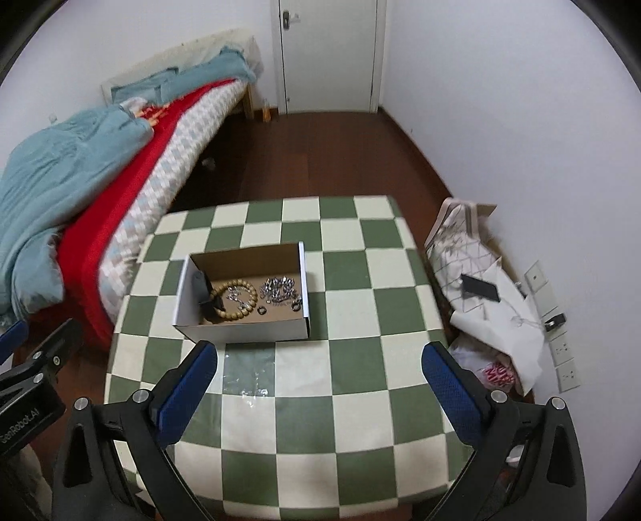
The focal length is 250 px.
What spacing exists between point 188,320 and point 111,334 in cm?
35.1

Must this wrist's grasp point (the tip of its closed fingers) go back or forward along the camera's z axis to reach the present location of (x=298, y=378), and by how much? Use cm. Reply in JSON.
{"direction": "forward", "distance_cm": 17.7}

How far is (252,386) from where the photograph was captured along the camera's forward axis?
29.8 cm

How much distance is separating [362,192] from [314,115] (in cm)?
120.5

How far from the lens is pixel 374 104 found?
1890 mm

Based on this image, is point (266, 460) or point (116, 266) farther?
point (116, 266)

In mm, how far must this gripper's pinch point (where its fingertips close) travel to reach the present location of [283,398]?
211

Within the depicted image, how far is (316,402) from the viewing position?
0.288 m

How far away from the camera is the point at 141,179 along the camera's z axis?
21.67 inches

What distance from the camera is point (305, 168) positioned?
1.346 metres

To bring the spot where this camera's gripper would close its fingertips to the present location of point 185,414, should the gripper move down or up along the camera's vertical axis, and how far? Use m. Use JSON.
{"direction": "down", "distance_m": 0.018}

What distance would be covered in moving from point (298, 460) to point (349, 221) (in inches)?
16.28

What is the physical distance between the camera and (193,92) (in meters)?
1.140

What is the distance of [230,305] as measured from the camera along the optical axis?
0.367 m

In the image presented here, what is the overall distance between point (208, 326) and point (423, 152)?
156.8cm

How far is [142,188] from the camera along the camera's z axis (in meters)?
0.544

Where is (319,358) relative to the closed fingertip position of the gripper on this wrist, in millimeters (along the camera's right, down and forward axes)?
(0, 81, 194)

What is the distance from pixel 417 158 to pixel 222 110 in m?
1.224

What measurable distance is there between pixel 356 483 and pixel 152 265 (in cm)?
51.1

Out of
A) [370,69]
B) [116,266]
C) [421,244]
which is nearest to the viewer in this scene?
[116,266]

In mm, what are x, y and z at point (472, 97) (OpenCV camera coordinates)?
(671, -763, 716)

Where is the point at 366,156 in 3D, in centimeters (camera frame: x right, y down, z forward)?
(30.6, -73.7, 144.0)

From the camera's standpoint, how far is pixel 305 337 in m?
0.334

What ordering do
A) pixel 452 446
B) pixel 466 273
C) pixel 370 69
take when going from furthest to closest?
pixel 370 69 → pixel 466 273 → pixel 452 446

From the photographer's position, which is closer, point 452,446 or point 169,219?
point 452,446

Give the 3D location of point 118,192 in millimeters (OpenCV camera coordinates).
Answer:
(-568, -226, 503)
